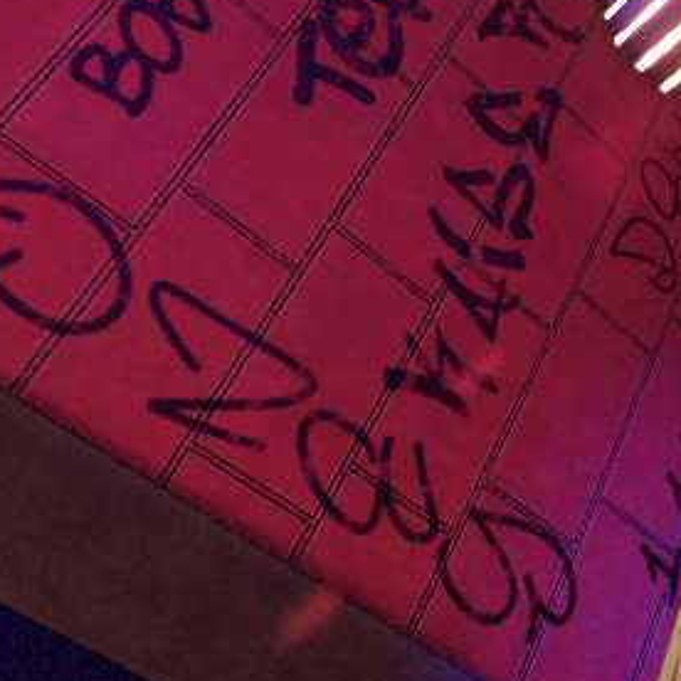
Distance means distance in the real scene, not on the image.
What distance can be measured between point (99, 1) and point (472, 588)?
240 cm

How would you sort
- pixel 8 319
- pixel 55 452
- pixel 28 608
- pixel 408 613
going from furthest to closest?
1. pixel 408 613
2. pixel 8 319
3. pixel 55 452
4. pixel 28 608

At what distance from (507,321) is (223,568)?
1.56m

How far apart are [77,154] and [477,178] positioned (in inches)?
60.7

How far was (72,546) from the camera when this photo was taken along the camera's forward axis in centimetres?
221

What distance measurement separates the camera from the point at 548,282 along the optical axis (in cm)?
338

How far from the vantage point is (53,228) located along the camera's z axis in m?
2.66

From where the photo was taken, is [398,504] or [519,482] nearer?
[398,504]

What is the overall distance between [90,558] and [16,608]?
22 centimetres

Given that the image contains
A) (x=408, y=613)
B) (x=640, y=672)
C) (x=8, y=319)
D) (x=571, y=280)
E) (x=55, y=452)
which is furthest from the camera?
(x=571, y=280)

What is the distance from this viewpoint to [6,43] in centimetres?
279

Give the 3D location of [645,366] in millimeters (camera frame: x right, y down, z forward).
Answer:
(1367, 131, 3451)

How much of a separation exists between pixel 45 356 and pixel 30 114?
0.79 m

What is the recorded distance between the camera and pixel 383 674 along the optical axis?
241 cm

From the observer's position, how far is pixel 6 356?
247 cm

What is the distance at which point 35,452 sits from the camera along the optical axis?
7.41 ft

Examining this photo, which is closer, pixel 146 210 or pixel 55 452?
pixel 55 452

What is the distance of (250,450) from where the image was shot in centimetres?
266

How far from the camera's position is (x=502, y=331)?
320cm

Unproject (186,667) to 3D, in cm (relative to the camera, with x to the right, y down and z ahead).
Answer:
(-45, 96, 221)

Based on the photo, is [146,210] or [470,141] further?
[470,141]

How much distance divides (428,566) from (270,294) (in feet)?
3.67

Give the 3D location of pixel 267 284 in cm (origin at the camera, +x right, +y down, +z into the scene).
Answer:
(-24, -17, 287)
